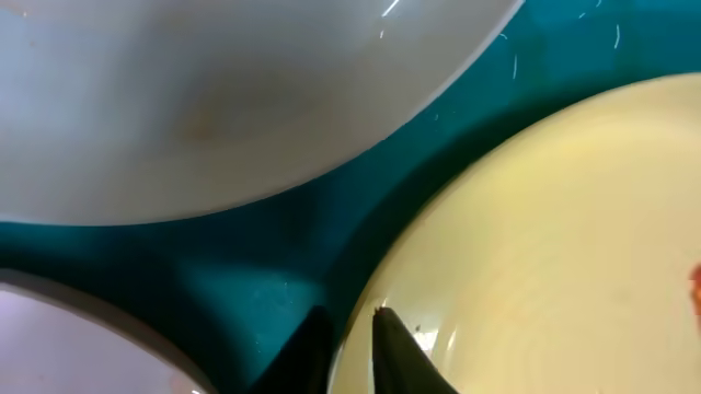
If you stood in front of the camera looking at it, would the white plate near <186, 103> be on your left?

no

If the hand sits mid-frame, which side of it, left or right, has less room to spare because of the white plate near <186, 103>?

left

